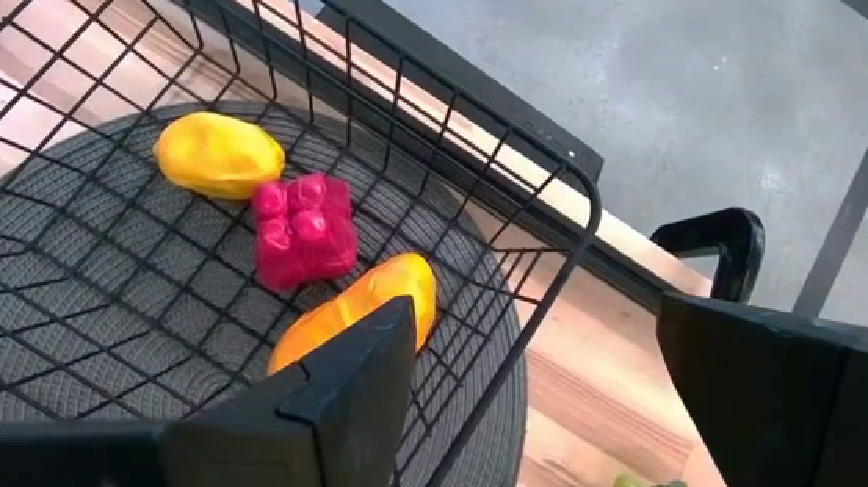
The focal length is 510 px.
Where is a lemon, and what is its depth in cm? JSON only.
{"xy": [218, 155], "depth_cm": 28.1}
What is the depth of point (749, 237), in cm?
33.2
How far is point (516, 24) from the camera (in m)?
1.304
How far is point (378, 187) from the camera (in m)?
0.337
